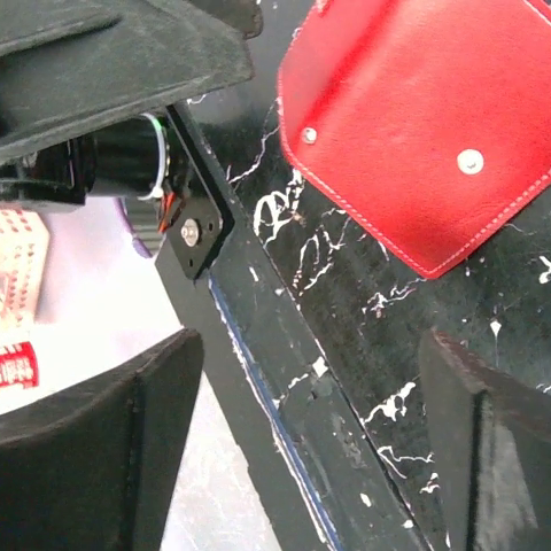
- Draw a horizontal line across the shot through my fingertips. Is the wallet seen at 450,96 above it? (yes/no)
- Yes.
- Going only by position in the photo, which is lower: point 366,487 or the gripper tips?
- In the photo, point 366,487 appears lower than the gripper tips.
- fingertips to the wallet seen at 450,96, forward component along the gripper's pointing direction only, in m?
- Around 0.082 m to go.
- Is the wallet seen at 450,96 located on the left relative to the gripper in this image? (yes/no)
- No.
